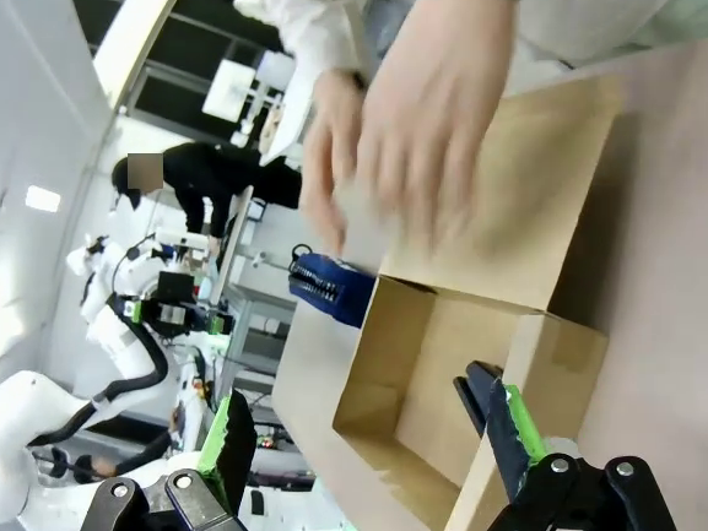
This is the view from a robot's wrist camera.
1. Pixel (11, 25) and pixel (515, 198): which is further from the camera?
pixel (11, 25)
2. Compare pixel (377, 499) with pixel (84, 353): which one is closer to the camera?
pixel (377, 499)
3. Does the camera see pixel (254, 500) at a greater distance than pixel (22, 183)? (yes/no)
no
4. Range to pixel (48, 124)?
3.05 meters
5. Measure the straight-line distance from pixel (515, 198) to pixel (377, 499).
0.40 meters
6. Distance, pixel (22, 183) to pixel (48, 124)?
0.56 meters
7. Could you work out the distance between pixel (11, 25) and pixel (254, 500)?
2.80 meters
